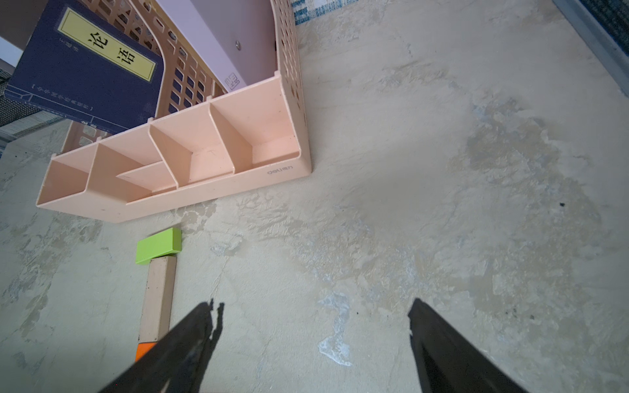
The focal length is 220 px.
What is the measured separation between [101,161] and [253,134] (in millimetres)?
186

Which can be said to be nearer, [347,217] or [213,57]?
[213,57]

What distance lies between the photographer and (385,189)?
249 mm

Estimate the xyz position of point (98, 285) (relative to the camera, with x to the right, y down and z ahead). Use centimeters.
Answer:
(-31.1, 12.3, 32.2)

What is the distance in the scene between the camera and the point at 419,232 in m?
0.23

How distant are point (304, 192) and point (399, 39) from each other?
0.802 feet

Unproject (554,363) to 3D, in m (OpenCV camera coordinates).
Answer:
(0.187, 0.121, 0.169)

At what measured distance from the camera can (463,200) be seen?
0.22 metres

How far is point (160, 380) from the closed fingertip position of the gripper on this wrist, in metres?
0.05

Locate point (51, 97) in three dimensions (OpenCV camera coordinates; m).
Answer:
(-0.294, -0.102, 0.249)

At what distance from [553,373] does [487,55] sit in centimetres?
30.2

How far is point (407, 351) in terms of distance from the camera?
0.20 m

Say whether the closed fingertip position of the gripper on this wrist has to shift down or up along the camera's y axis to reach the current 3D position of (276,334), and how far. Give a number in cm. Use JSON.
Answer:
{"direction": "down", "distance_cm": 8.6}

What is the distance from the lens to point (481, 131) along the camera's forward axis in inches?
9.45

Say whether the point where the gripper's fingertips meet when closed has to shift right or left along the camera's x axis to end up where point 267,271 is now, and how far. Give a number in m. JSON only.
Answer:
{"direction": "left", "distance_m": 0.052}

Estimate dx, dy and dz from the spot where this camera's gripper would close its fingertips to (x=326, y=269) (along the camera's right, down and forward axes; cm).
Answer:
(1.6, 2.5, 14.4)

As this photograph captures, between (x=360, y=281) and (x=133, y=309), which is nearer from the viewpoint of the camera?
(x=360, y=281)

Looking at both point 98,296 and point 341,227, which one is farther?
point 98,296

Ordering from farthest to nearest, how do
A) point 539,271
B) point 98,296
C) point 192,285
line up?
point 98,296 > point 192,285 > point 539,271

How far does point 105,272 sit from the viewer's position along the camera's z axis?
0.33 metres

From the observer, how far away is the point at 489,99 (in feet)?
0.82

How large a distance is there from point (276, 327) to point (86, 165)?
0.34m

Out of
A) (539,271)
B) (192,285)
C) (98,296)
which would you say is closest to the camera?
(539,271)

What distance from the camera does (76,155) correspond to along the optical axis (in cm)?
28.9

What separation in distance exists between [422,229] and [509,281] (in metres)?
0.08

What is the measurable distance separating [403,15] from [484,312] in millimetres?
366

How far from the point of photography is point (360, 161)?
0.27m
